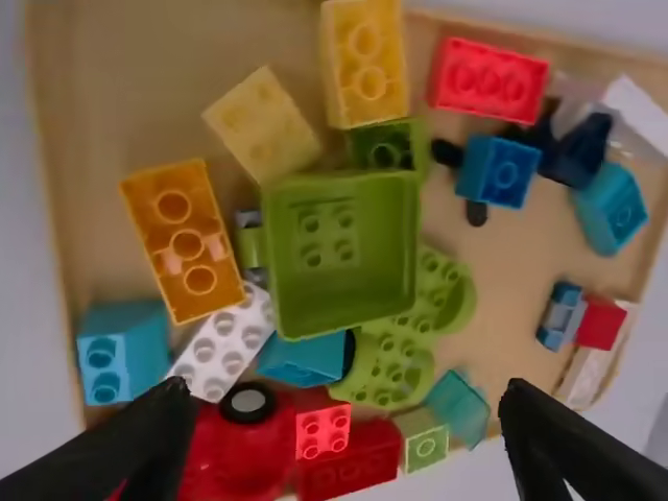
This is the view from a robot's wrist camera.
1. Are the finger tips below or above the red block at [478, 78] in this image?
below
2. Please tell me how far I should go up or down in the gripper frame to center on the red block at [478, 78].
up 62 mm
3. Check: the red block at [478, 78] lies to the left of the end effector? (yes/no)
no
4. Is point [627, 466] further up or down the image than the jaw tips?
down
